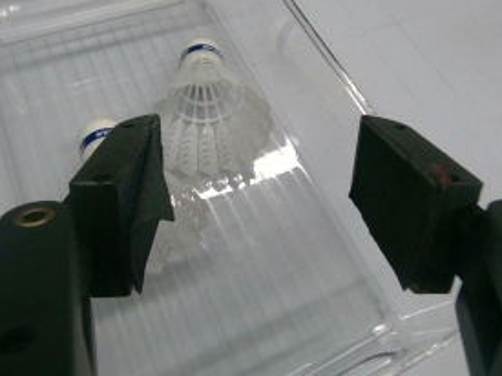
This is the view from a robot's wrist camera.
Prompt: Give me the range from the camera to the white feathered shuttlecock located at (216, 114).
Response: 225 mm.

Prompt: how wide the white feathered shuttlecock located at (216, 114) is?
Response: 58 mm.

